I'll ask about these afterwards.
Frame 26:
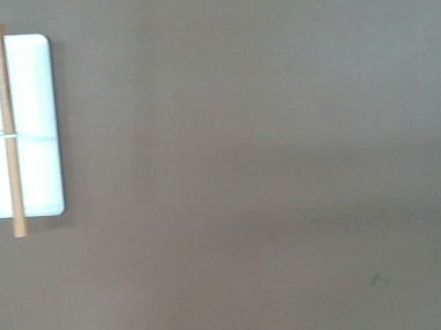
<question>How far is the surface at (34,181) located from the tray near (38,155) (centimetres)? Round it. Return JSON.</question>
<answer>{"result_cm": 4}</answer>
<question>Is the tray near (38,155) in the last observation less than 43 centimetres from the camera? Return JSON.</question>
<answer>{"result": false}</answer>
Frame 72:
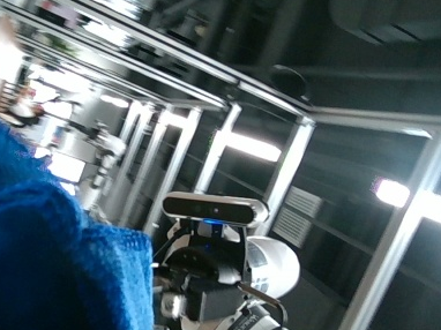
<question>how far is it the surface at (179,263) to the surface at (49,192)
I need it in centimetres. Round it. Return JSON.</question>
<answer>{"result_cm": 32}</answer>
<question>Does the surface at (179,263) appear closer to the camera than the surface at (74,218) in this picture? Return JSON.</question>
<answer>{"result": false}</answer>
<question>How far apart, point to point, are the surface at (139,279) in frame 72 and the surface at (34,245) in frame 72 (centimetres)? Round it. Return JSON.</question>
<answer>{"result_cm": 3}</answer>
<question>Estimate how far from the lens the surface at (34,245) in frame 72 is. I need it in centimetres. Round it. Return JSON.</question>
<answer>{"result_cm": 13}</answer>
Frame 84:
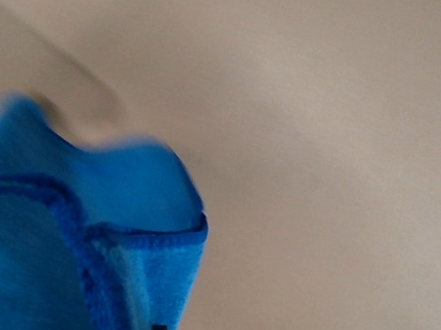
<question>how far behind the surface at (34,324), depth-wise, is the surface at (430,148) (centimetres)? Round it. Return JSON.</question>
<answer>{"result_cm": 29}</answer>
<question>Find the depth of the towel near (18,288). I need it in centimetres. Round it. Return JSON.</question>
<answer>{"result_cm": 22}</answer>
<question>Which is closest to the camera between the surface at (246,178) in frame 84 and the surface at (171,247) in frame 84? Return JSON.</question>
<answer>{"result": "surface at (171,247) in frame 84"}</answer>
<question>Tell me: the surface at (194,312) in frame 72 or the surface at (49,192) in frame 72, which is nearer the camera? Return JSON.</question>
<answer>{"result": "surface at (49,192) in frame 72"}</answer>
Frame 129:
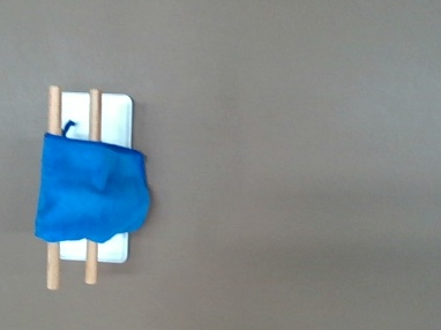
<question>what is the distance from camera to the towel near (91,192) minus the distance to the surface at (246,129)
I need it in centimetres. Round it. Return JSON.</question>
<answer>{"result_cm": -12}</answer>
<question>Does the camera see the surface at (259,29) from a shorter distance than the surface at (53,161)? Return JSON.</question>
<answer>{"result": false}</answer>
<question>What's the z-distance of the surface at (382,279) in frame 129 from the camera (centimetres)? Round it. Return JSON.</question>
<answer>{"result_cm": 67}</answer>
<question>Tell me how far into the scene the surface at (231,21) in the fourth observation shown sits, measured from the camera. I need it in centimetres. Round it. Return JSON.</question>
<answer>{"result_cm": 64}</answer>
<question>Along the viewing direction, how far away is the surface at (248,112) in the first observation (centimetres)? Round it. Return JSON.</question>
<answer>{"result_cm": 62}</answer>
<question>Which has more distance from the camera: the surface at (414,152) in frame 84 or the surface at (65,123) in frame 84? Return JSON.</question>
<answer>{"result": "surface at (414,152) in frame 84"}</answer>
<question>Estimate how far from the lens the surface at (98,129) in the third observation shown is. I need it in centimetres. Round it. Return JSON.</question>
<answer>{"result_cm": 40}</answer>
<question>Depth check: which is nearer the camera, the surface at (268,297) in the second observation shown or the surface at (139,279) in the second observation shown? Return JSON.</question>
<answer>{"result": "surface at (139,279) in the second observation shown"}</answer>
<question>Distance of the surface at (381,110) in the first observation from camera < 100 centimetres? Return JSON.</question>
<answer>{"result": true}</answer>
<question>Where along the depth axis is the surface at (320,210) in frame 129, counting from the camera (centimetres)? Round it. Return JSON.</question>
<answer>{"result_cm": 66}</answer>
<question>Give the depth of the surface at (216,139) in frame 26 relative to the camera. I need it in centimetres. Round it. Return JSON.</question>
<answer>{"result_cm": 62}</answer>
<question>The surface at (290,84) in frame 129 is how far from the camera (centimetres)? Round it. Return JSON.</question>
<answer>{"result_cm": 64}</answer>
